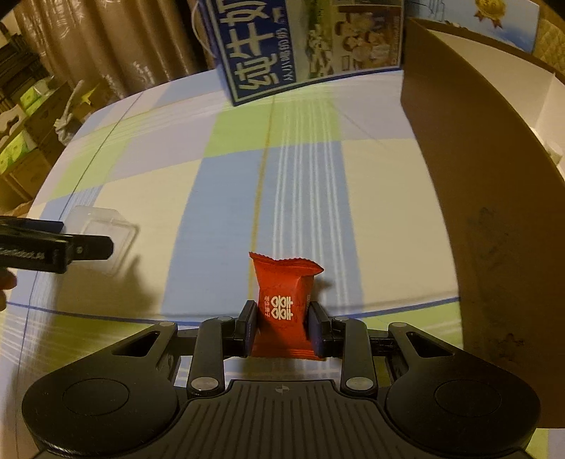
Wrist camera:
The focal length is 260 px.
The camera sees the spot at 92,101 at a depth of 26 inches.
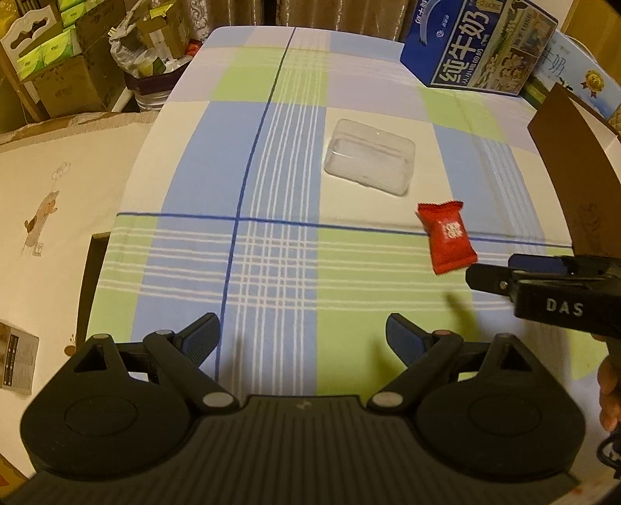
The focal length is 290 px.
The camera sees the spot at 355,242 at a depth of 10 inches.
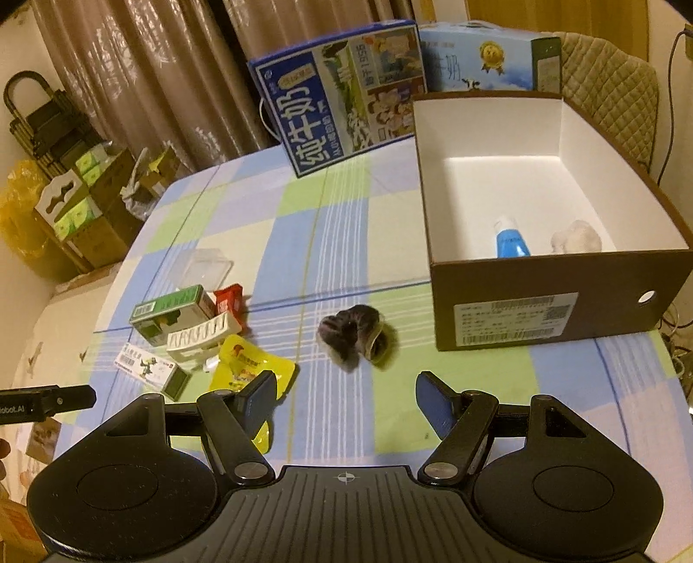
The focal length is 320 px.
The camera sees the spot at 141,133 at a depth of 54 inches.
